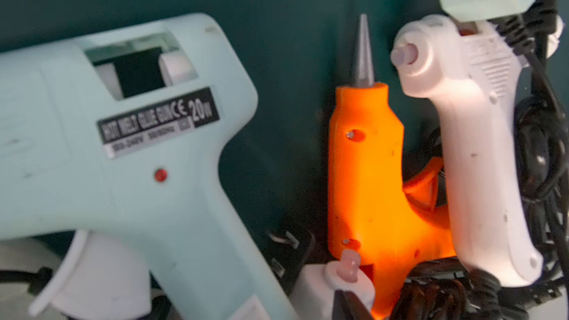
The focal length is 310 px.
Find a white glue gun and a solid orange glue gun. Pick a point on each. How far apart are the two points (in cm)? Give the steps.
White glue gun: at (455, 69), depth: about 11.7 cm
Solid orange glue gun: at (386, 220), depth: about 12.4 cm
Difference across the image: about 6.0 cm
Depth difference = 12.4 - 11.7 = 0.7 cm
Straight-line distance = sqrt(difference across the image^2 + depth difference^2) = sqrt(6.0^2 + 0.7^2) = 6.0 cm
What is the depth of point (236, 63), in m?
0.09
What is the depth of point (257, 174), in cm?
12.3
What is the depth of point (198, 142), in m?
0.08
